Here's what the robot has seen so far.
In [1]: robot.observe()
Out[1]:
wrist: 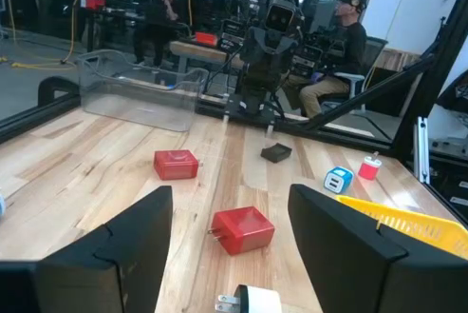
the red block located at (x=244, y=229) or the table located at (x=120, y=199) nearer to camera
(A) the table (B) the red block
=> B
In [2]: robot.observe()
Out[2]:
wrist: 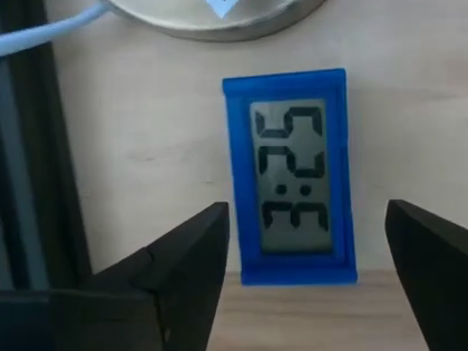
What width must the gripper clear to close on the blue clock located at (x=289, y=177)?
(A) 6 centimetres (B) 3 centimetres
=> B
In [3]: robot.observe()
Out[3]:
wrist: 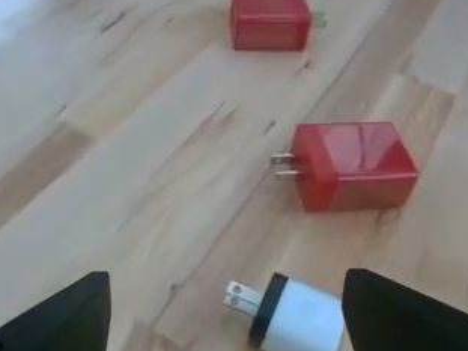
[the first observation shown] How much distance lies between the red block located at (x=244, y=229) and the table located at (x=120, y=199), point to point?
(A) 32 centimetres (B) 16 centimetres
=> B
